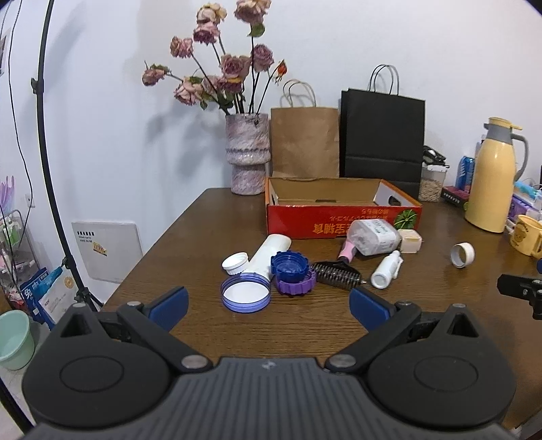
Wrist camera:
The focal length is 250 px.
* **the small white cap at pixel (234, 263) depth estimate:** 0.372 m
* **farther one between the pink-handled black comb at pixel (335, 270) and the brown paper bag at pixel (305, 142):** The brown paper bag
* **front-most of the open red cardboard box at pixel (342, 222), the white spray bottle at pixel (386, 268):** The white spray bottle
